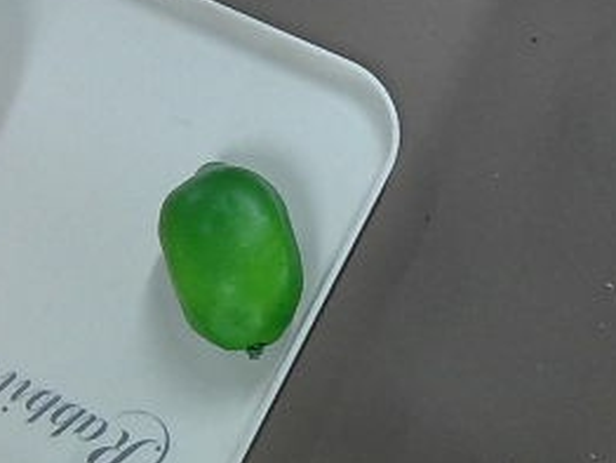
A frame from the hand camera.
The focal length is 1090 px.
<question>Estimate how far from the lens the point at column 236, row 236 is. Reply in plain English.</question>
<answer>In this image, the depth of the point at column 236, row 236 is roughly 38.4 centimeters.</answer>
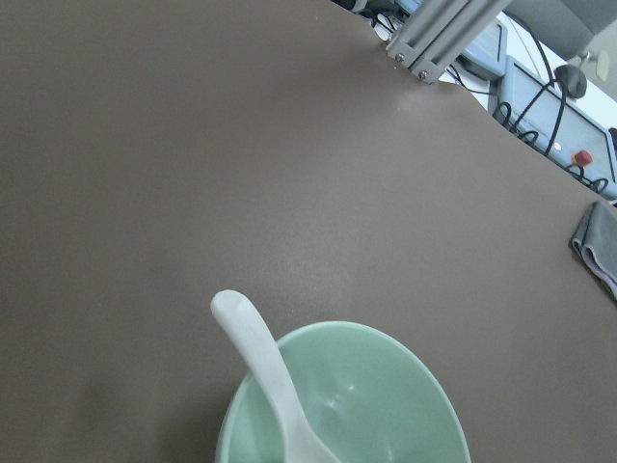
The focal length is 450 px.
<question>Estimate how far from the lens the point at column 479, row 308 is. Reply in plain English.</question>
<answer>In this image, the depth of the point at column 479, row 308 is roughly 38.3 centimeters.</answer>
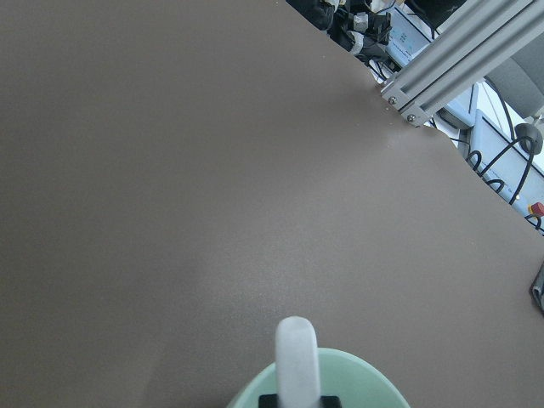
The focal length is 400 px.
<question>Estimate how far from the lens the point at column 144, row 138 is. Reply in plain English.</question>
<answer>In this image, the depth of the point at column 144, row 138 is roughly 27.6 centimeters.</answer>
